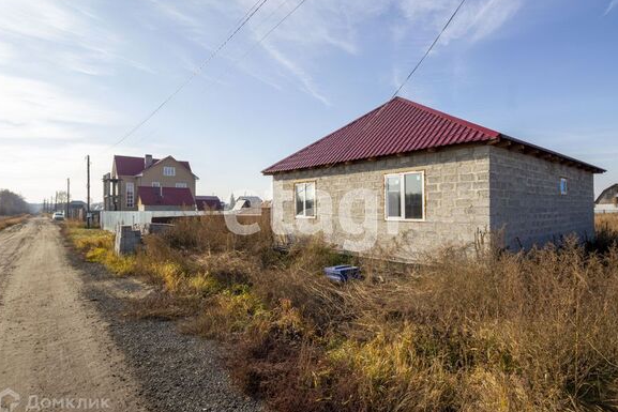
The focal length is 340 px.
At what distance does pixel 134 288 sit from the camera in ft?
27.8

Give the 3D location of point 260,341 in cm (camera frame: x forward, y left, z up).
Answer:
(466, 65, -183)

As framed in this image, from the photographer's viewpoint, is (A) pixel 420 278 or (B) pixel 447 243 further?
(B) pixel 447 243

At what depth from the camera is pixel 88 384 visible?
3.76m

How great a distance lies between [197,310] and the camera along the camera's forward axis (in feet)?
21.3

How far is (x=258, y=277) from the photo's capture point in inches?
293

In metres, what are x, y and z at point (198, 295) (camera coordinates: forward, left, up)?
(7.26, 2.30, -1.88)

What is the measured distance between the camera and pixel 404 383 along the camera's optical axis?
3473mm

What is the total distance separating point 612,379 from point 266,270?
6.56 m

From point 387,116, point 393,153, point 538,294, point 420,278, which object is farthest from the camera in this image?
point 387,116

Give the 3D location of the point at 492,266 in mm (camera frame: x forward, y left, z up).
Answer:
(4919, -2626, -874)

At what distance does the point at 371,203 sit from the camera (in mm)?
10432

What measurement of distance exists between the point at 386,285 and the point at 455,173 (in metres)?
4.16

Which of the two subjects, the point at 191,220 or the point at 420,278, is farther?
the point at 191,220

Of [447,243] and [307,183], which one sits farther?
[307,183]

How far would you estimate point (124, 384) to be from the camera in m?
3.78

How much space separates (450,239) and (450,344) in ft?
15.8

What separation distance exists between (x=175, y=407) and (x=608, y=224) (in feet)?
64.1

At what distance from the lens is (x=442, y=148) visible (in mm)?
8624

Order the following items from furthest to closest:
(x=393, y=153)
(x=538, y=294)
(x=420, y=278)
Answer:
(x=393, y=153) → (x=420, y=278) → (x=538, y=294)

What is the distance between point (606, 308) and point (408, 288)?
229 centimetres

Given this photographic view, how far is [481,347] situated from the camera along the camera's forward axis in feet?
12.7

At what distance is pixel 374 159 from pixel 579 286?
23.0 feet
